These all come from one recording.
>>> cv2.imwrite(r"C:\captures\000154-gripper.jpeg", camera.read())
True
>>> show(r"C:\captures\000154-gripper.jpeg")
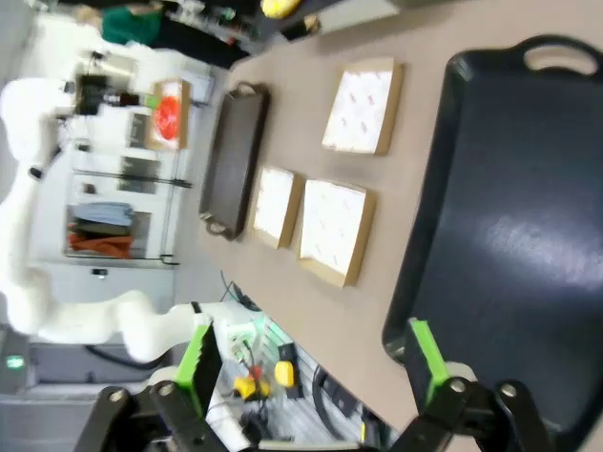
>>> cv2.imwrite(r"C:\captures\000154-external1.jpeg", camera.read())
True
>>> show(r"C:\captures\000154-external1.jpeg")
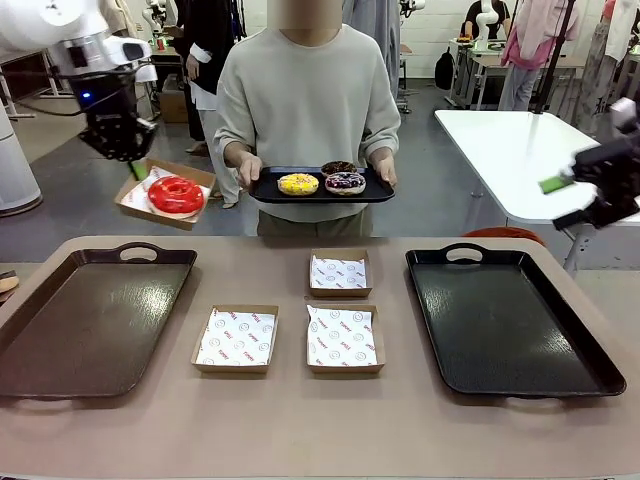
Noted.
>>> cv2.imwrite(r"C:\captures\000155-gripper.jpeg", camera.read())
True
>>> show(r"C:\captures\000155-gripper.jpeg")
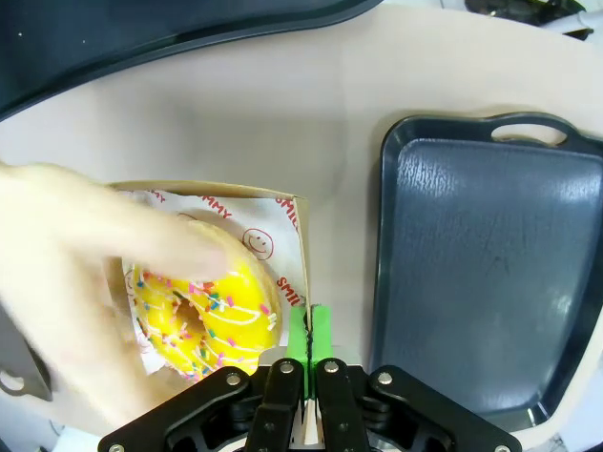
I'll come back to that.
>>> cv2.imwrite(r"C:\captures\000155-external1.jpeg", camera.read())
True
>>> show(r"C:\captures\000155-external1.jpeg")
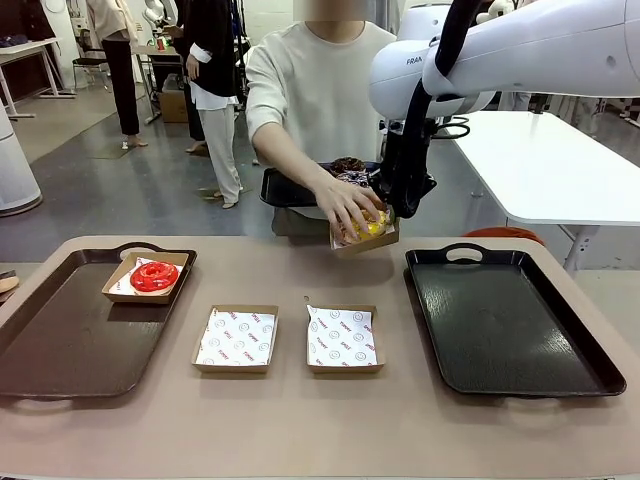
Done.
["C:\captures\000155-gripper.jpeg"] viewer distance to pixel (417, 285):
0.315 metres
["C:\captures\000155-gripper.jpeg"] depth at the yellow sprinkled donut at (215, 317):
0.145 metres
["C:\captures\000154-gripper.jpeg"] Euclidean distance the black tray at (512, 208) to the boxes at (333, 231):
0.279 metres
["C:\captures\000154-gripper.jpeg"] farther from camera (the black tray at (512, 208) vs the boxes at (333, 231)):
the boxes
